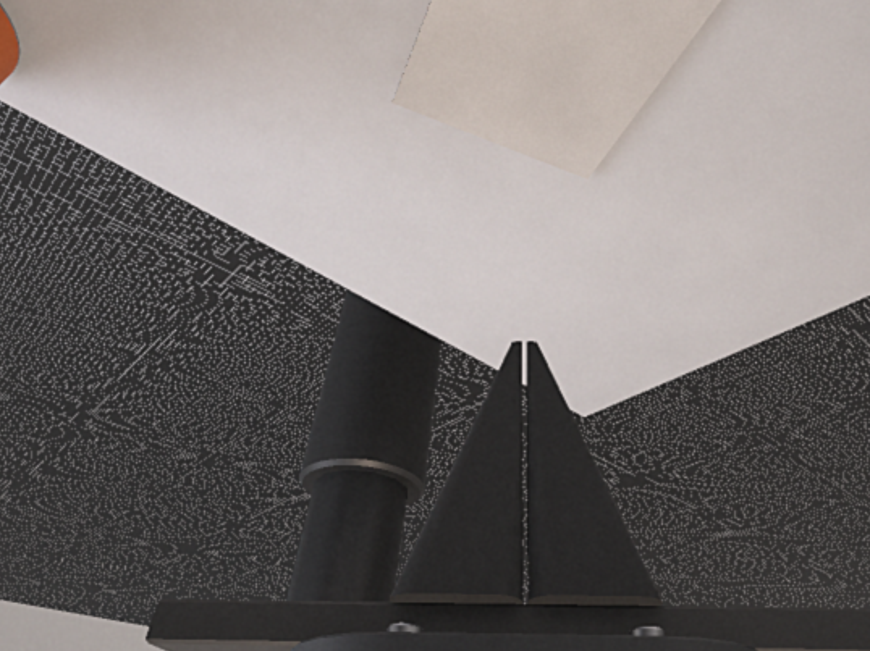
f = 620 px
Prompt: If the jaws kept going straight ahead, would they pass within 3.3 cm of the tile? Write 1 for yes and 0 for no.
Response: 1

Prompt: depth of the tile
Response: 20.0 cm.

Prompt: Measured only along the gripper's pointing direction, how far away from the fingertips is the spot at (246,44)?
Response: 11.6 cm.

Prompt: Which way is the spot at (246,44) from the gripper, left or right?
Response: Left.

